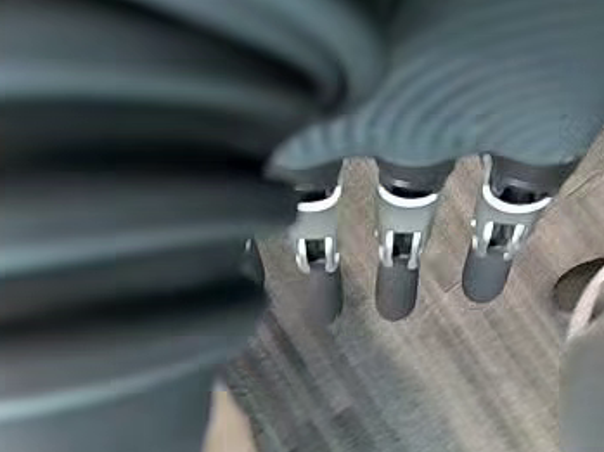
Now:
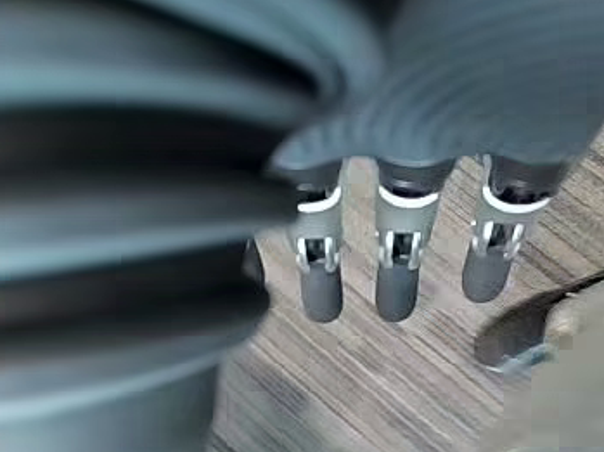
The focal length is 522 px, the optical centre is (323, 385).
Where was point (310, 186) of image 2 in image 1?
on the gripper
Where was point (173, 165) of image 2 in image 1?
on the gripper
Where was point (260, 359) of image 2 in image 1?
hidden
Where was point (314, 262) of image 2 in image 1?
on the gripper
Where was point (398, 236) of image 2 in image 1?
on the gripper
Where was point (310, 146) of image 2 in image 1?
on the gripper
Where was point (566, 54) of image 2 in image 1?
on the gripper
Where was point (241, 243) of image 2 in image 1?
on the gripper
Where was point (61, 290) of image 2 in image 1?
on the gripper
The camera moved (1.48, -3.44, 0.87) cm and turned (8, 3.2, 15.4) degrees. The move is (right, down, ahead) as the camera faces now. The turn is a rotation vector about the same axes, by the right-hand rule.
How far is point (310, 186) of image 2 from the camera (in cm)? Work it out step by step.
Match in image 1: it moves with the camera, so can't triangulate
Estimated depth ~ 12.8 cm
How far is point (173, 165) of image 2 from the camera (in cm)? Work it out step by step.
Match in image 1: it moves with the camera, so can't triangulate
Estimated depth ~ 5.3 cm
